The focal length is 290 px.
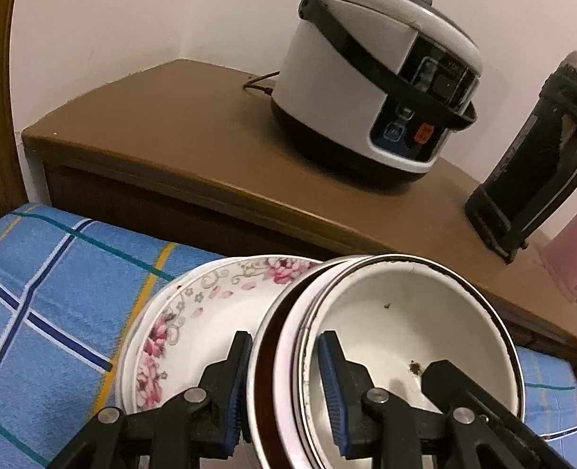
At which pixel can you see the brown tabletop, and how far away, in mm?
[194,129], 271 mm

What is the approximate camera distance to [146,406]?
104 millimetres

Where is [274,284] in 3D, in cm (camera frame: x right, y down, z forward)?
(-0.9, 3.3, 19.1)

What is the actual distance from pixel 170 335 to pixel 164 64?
498 millimetres

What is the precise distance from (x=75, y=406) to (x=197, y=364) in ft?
0.267

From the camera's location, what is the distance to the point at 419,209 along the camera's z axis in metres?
0.315

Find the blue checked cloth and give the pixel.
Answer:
(30, 316)

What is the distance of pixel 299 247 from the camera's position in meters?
0.251

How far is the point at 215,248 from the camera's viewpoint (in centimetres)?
25.9

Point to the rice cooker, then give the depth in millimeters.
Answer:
(379, 90), 218 millimeters

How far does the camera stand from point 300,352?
0.079m

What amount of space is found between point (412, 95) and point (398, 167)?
0.076 meters

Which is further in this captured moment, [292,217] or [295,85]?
[295,85]

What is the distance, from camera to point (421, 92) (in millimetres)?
213

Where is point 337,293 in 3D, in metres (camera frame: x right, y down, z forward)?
(0.017, 0.020, 0.099)

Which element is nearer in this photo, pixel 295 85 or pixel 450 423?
pixel 450 423

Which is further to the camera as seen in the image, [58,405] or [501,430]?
[58,405]

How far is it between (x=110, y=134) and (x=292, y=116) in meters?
0.177

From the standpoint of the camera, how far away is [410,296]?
127mm

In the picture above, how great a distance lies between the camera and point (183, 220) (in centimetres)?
24.6

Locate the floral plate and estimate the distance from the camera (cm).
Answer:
(185, 332), 14.9 cm
